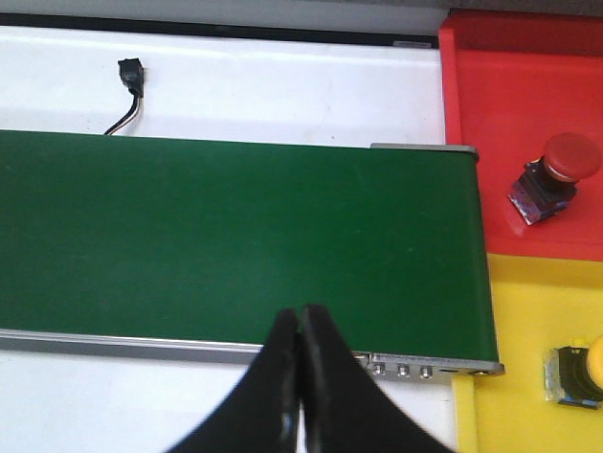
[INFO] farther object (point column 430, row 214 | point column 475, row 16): Point column 475, row 16
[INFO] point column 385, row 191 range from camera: 33.4cm
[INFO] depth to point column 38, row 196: 33.6cm
